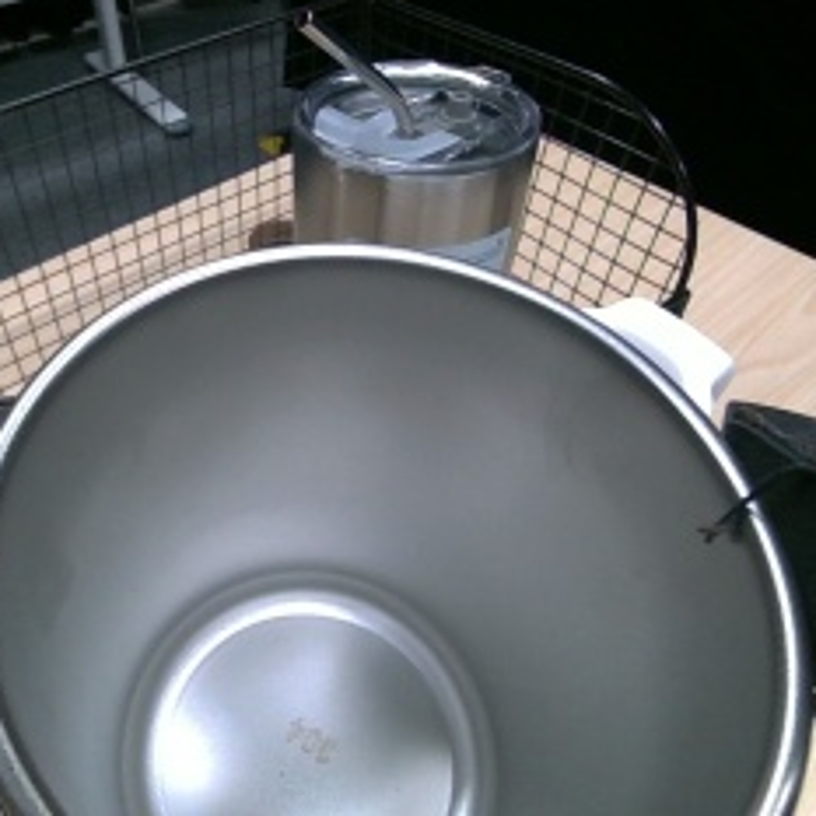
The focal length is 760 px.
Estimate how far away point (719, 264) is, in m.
0.49
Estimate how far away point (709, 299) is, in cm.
46.5
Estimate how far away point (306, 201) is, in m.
0.28
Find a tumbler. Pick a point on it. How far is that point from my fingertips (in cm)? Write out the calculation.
Where the fingertips would meet: pixel (366, 446), depth ~ 11.4 cm
Tumbler: pixel (411, 162), depth ~ 24.0 cm
Forward = object depth - fingertip depth = 24.0 - 11.4 = 12.6 cm
Right of the fingertips ~ 2.5 cm
Down from the fingertips ~ -8.1 cm
Straight-line distance = sqrt(forward**2 + right**2 + down**2) = sqrt(12.6**2 + 2.5**2 + (-8.1)**2) = 15.2 cm
